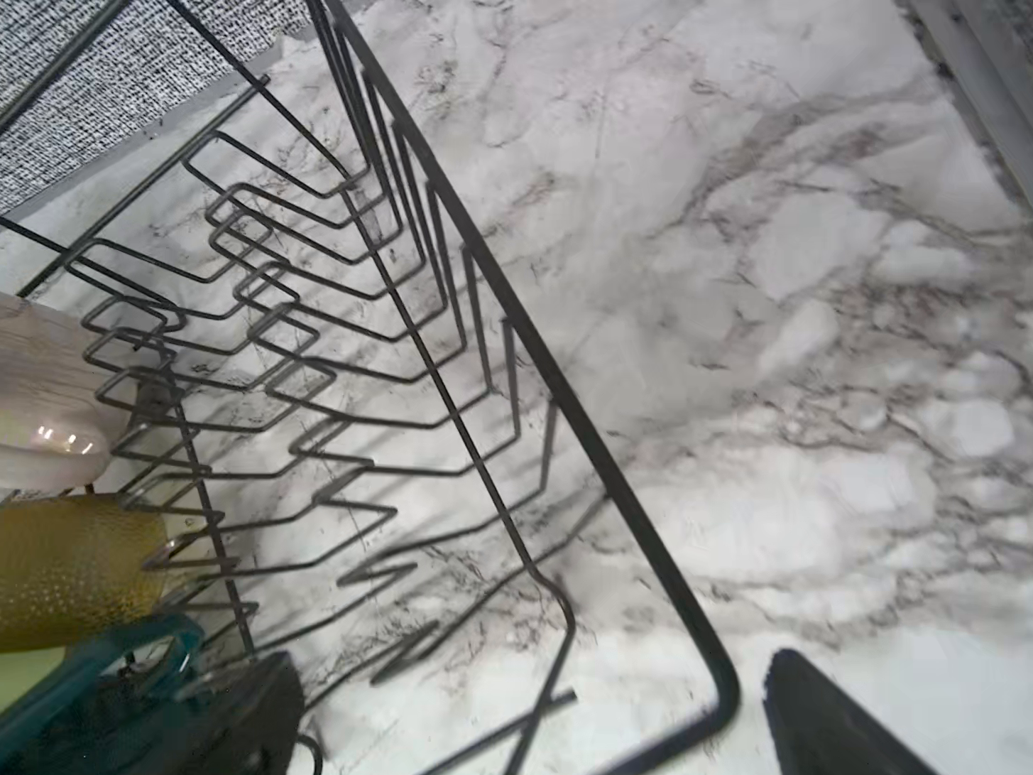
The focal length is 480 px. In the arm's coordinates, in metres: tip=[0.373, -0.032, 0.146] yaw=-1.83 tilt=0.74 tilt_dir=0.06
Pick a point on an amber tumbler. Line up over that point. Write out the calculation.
Amber tumbler: pixel (21, 575)
Spot straight below the gripper: (605, 593)
Error right in the picture: about -0.234 m
Error up in the picture: about 0.010 m
Picture right, in the arm's axes = (cos(yaw), sin(yaw)) = (cos(-1.83), sin(-1.83)) = (-0.256, -0.967)
Picture up, in the arm's axes = (-sin(yaw), cos(yaw)) = (0.967, -0.256)
Move = error right * picture right + error up * picture up = -0.234 * (-0.256, -0.967) + 0.010 * (0.967, -0.256) = (0.070, 0.224) m
Goal = tip + move = (0.373, -0.032) + (0.070, 0.224) = (0.443, 0.192) m
Length of the move = sqrt(0.070^2 + 0.224^2) = 0.235 m
Lined up before moving (within 0.02 m)? 0.235 >= 0.02, so no
